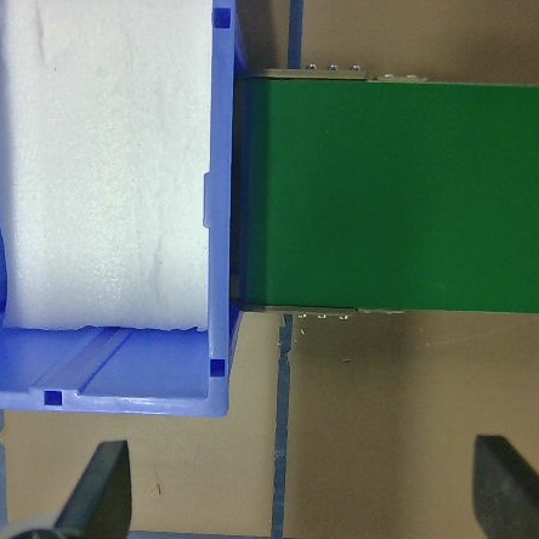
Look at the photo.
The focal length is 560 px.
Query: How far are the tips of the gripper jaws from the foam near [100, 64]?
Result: 32.5cm.
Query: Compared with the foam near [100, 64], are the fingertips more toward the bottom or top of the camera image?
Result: Bottom.
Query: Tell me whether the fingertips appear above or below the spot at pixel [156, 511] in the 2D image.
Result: Above.
